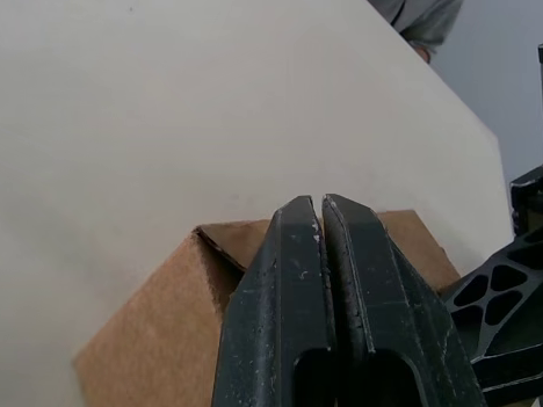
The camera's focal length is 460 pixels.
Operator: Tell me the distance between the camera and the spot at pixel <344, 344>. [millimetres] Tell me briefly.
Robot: 62 millimeters from the camera.
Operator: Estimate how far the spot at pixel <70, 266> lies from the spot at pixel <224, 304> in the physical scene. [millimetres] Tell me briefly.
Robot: I'd say 68 millimeters.
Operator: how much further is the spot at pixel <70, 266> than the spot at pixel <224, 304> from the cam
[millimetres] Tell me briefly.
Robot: The gap is 46 millimeters.
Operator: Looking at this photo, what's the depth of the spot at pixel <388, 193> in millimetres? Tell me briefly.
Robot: About 296 millimeters.
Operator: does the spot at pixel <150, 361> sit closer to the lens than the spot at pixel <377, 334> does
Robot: No.
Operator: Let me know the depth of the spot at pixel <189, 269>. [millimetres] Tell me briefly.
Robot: I'd estimate 95 millimeters.
